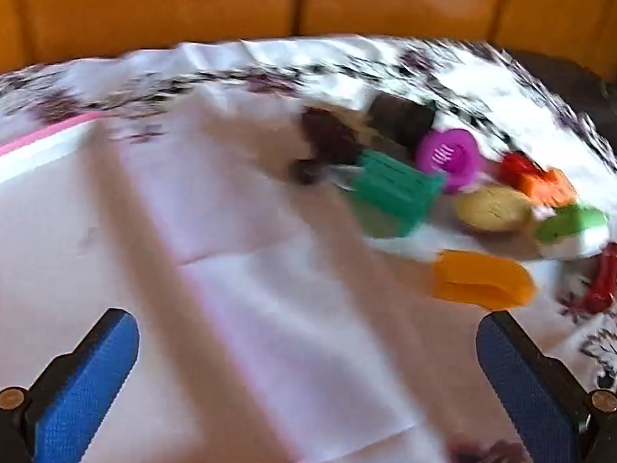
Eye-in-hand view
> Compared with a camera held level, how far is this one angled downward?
48°
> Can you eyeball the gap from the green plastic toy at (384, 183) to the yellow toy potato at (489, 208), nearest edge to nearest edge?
0.018 meters
